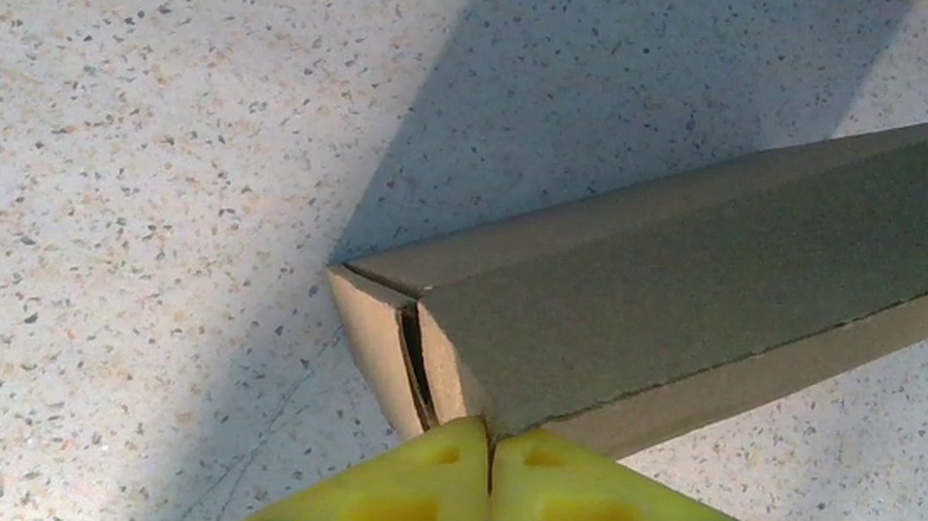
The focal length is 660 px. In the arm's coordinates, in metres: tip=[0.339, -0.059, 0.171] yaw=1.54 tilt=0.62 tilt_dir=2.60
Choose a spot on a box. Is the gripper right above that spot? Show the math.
Box: at (700, 271)
Where the gripper would land: (363, 348)
Error right in the image: about 0.043 m
Error up in the image: about 0.026 m
Image right, in the arm's axes = (cos(yaw), sin(yaw)) = (cos(1.54), sin(1.54)) = (0.031, 1.000)
Image up, in the arm's axes = (-sin(yaw), cos(yaw)) = (-1.000, 0.031)
Move = error right * image right + error up * image up = 0.043 * (0.031, 1.000) + 0.026 * (-1.000, 0.031) = (-0.025, 0.044) m
Goal = tip + move = (0.339, -0.059) + (-0.025, 0.044) = (0.314, -0.015) m
Length of the move = sqrt((-0.025)^2 + 0.044^2) = 0.051 m
Lined up (within 0.02 m)? 0.051 >= 0.02, so no
